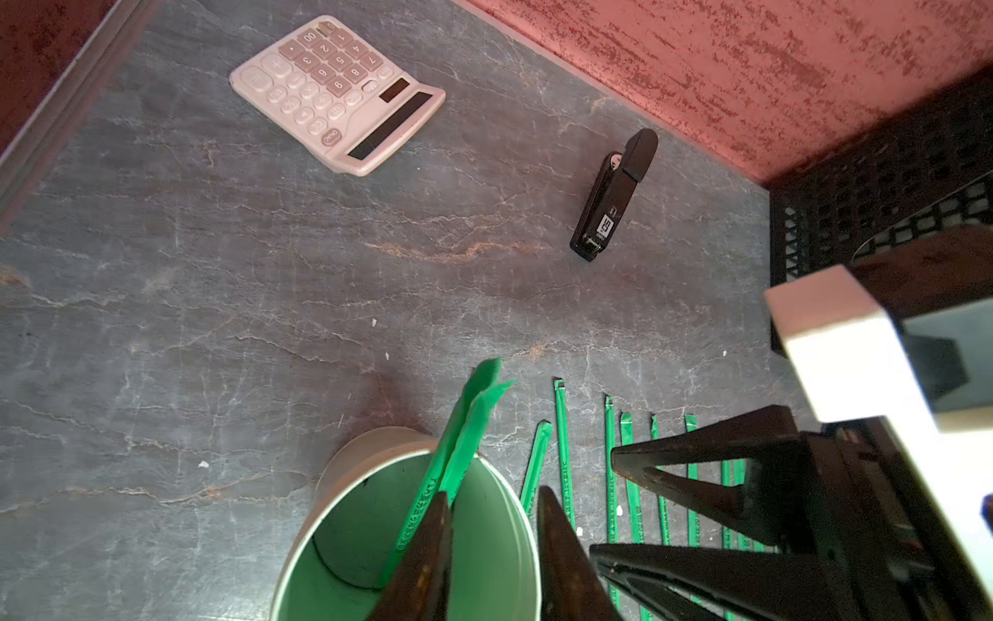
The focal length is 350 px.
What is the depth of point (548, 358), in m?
0.352
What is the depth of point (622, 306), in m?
0.402
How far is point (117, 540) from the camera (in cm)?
21.5
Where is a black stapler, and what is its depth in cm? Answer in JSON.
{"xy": [622, 169], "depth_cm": 38.1}
